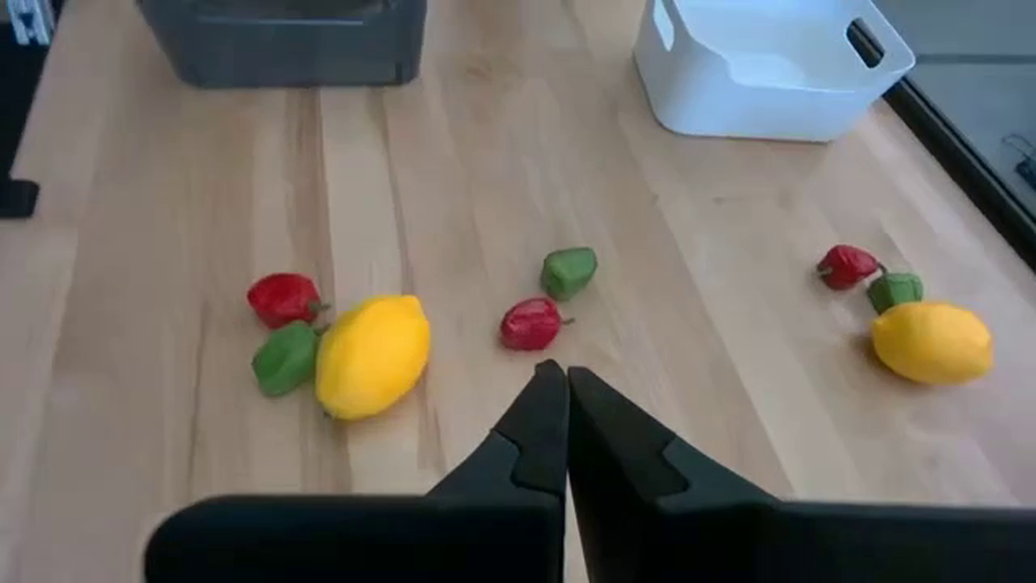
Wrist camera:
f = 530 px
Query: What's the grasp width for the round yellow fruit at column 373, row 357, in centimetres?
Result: Around 5.3 cm.
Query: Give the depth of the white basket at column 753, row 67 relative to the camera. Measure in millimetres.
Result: Around 505 mm.
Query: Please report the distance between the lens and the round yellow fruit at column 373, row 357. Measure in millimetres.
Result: Around 249 mm.
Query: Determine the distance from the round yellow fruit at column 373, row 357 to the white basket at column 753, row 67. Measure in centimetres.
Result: Around 46.4 cm.
